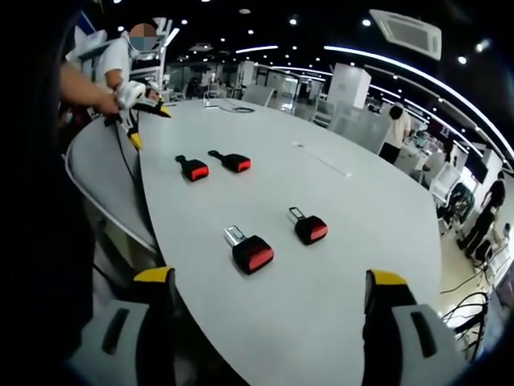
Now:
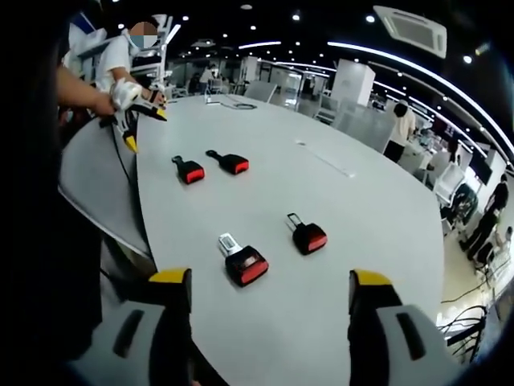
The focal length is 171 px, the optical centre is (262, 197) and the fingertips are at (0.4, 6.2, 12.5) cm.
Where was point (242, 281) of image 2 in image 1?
[249, 267]
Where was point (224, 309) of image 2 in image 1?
[232, 296]
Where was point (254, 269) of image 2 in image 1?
[261, 257]
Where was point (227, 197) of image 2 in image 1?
[231, 193]
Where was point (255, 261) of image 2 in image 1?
[261, 249]
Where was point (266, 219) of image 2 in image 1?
[268, 213]
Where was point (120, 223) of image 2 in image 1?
[127, 216]
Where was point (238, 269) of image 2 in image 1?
[246, 256]
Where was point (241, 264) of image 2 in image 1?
[248, 252]
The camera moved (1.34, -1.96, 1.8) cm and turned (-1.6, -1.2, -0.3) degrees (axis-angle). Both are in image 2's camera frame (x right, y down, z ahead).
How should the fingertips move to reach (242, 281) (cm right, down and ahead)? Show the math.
Same point in image 1: (249, 267)
Lens distortion: too large to triangulate
Depth ≈ 20.6 cm
Right of the camera ≈ -2.7 cm
Down from the camera ≈ 11.0 cm
Offset = (right, down, depth) − fingertips = (-2.7, 11.0, 20.6) − (0.4, 6.2, 12.5) = (-3.1, 4.8, 8.1) cm
If I closed now, would that point be between the fingertips? no
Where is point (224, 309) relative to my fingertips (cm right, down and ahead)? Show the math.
Same point in image 1: (232, 296)
Lens distortion: too large to triangulate
Depth ≈ 18.9 cm
Right of the camera ≈ -5.1 cm
Down from the camera ≈ 14.9 cm
Offset = (right, down, depth) − fingertips = (-5.1, 14.9, 18.9) − (0.4, 6.2, 12.5) = (-5.5, 8.7, 6.4) cm
If I closed now, would that point be between the fingertips? no
